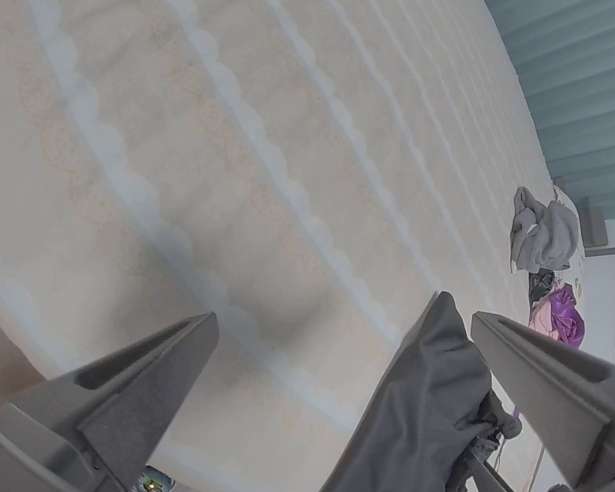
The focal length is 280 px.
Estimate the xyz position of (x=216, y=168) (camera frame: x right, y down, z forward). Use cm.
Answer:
(-5.1, -4.1, 14.6)

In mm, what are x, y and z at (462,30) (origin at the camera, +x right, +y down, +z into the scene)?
(315, -437, 402)

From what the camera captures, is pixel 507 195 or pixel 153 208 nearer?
pixel 153 208

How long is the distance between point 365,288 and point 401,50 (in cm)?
26.7

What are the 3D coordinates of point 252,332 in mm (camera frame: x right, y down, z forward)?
(-31, 50, 159)

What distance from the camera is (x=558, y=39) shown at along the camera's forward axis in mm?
741

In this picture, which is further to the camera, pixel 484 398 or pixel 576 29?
pixel 576 29

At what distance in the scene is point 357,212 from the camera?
20.8 cm

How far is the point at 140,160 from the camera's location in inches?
4.83

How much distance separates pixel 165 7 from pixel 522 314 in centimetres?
72.9

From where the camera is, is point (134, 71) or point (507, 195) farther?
point (507, 195)

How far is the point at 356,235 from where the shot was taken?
0.677 ft

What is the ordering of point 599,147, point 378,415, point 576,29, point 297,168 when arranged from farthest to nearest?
point 599,147 → point 576,29 → point 378,415 → point 297,168

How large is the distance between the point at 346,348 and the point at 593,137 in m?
1.742

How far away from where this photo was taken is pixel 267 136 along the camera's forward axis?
163mm

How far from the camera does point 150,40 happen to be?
11.7 cm

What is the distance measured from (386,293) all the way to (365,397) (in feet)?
0.281

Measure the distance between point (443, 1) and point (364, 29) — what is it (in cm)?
36.3

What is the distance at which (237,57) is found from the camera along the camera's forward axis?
0.148m

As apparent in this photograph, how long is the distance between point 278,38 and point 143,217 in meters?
0.151

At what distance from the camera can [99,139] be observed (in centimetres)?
11.0

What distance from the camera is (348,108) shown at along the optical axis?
0.203m

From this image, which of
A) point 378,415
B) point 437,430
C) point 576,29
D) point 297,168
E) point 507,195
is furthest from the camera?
point 576,29
